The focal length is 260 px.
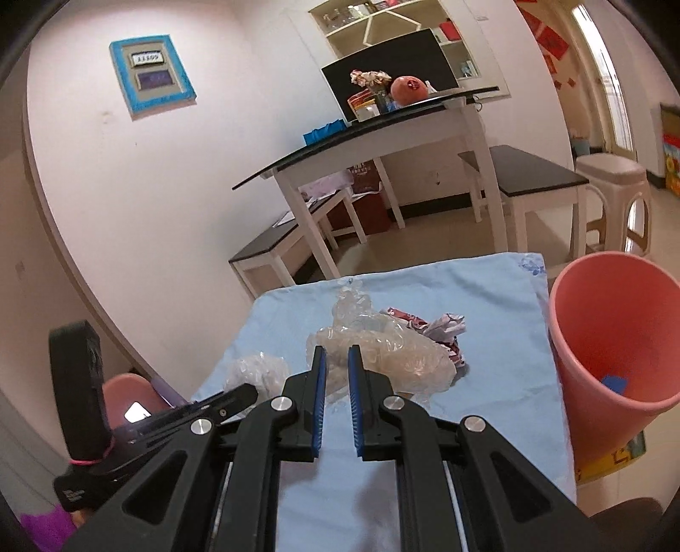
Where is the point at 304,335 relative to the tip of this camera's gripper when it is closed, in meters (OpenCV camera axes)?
(-0.053, 0.038, 0.278)

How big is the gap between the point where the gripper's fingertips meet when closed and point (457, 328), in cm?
15.0

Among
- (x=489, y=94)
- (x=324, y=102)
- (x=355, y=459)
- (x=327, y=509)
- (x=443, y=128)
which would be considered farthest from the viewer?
(x=324, y=102)

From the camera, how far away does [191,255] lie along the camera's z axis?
106.9cm

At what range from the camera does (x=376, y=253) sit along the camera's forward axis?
5.475 feet

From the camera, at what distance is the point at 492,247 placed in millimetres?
1182

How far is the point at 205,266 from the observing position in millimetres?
1132

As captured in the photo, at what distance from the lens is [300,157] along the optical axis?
711mm

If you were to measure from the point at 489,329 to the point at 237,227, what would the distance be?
4.330 ft

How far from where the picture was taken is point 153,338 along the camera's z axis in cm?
87.7

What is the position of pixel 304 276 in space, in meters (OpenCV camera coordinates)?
(-0.229, -0.078, 1.753)

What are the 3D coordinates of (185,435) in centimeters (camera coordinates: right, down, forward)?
(-4.5, 4.3, 5.8)

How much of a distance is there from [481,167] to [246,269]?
1.098m

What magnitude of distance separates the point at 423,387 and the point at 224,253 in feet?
4.208

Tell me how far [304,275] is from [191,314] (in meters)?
0.864

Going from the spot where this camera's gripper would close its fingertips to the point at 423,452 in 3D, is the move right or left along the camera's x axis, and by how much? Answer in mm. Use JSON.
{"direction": "right", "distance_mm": 21}

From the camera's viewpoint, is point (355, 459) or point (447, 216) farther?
point (447, 216)

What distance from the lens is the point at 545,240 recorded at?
1027 millimetres

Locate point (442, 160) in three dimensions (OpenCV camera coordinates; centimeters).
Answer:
(72.5, -89.0, 156.8)

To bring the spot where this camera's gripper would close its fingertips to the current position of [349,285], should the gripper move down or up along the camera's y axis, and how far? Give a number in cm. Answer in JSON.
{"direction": "up", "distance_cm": 4.0}

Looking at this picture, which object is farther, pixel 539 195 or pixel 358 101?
pixel 358 101

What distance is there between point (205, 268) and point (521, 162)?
1460 mm

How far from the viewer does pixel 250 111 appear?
4.567 ft

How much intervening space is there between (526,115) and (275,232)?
1.768 m

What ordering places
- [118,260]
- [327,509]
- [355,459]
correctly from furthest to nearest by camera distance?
[118,260], [355,459], [327,509]

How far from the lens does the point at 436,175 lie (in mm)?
1649
